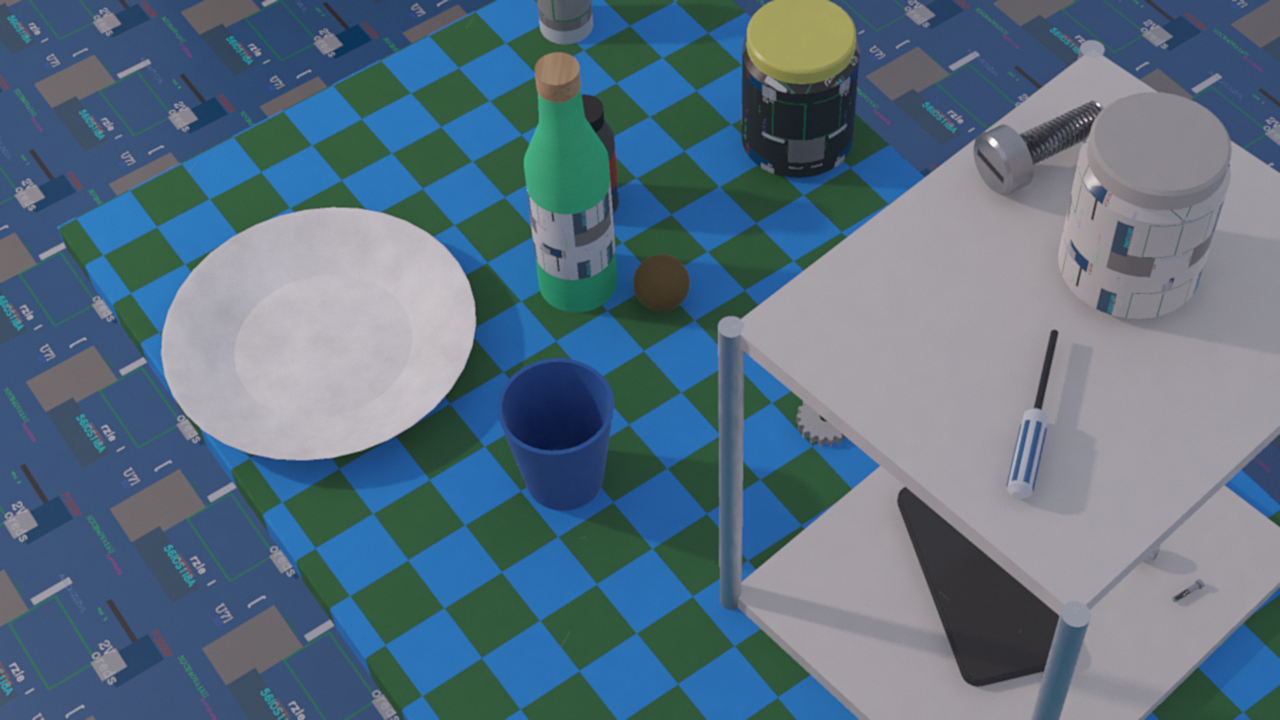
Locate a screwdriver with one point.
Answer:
[1031,435]

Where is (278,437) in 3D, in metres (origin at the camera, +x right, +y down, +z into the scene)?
(-0.259, 0.056, 1.435)

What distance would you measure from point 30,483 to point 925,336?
1.404 meters

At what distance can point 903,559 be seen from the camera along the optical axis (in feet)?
4.460

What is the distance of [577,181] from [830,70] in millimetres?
226

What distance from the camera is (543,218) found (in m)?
1.429

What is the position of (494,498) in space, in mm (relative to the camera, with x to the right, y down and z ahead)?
(-103, 98, 1415)

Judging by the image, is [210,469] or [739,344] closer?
[739,344]

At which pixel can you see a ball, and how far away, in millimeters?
(661, 283), 1474 millimeters

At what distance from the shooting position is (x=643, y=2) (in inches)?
66.94

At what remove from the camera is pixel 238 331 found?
150.5cm

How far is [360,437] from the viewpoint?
142.7 cm

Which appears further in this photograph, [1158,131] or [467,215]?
[467,215]

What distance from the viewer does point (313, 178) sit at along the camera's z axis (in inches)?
62.88

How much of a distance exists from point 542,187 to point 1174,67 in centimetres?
137.1

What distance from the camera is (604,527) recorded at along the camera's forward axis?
1.398 m

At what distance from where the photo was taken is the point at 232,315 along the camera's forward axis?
59.45 inches

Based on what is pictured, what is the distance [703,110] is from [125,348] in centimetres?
97.3
